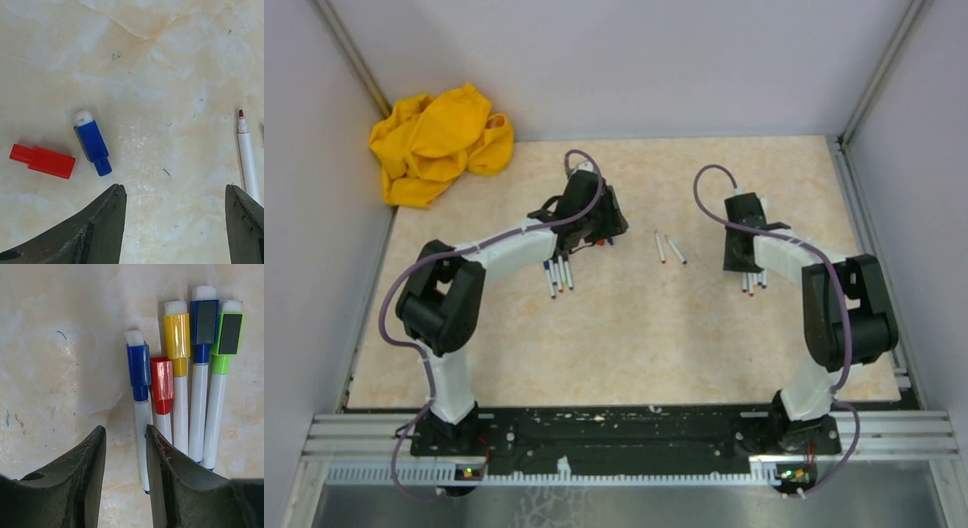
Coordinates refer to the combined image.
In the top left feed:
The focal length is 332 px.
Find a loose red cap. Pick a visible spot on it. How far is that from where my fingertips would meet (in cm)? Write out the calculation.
Where the fingertips would meet: at (175, 193), depth: about 14.9 cm
Loose red cap: at (43, 160), depth: about 18.4 cm
Ahead = object depth - fingertip depth = 18.4 - 14.9 = 3.5 cm
Right of the fingertips: about -7.4 cm
Down from the fingertips: about -1.4 cm
Straight-line distance = sqrt(ahead^2 + right^2 + down^2) = sqrt(3.5^2 + (-7.4)^2 + (-1.4)^2) = 8.3 cm
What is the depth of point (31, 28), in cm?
18.4
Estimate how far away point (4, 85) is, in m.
0.181
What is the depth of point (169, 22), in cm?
21.8
